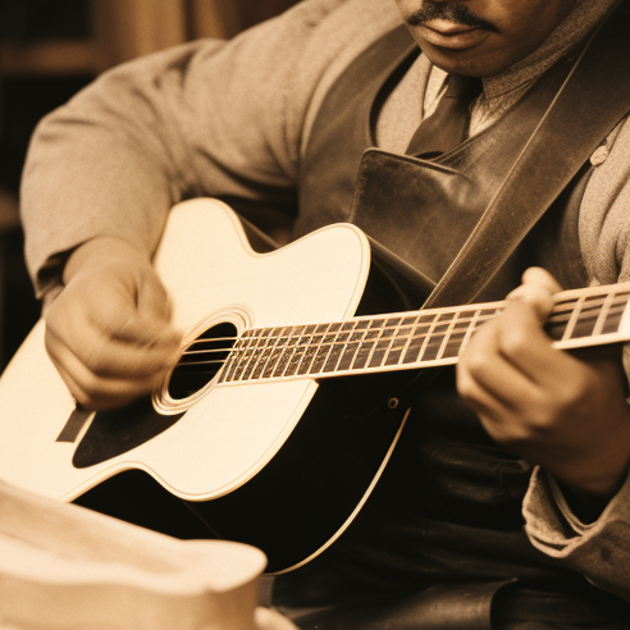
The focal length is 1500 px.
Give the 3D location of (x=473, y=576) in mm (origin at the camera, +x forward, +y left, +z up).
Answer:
(1454, -152, -252)

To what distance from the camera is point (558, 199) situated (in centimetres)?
136

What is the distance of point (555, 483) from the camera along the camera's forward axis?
3.86ft

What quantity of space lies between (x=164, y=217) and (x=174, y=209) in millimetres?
17

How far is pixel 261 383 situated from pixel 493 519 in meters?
0.27

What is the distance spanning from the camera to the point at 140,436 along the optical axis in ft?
4.78

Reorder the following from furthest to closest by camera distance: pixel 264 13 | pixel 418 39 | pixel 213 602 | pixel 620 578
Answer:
1. pixel 264 13
2. pixel 418 39
3. pixel 620 578
4. pixel 213 602

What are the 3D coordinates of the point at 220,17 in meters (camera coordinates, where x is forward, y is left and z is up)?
(2.53, 0.16, 0.51)

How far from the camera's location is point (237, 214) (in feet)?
5.42

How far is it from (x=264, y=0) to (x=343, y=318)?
129 centimetres

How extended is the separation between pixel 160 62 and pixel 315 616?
717mm

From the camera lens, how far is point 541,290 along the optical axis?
1.09 meters

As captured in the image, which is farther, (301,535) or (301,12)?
(301,12)

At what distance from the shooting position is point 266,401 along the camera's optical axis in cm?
133

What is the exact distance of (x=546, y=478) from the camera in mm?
1190

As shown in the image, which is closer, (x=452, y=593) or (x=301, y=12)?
(x=452, y=593)

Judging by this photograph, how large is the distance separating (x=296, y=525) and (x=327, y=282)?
22 centimetres

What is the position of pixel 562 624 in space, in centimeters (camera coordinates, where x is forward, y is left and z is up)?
(140, -23, -29)

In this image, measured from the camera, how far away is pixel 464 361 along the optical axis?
1.08 m

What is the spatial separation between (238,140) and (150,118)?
0.13m

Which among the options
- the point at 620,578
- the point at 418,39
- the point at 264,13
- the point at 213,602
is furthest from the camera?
the point at 264,13

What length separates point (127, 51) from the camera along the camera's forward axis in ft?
8.88

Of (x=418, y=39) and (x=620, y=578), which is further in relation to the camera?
(x=418, y=39)
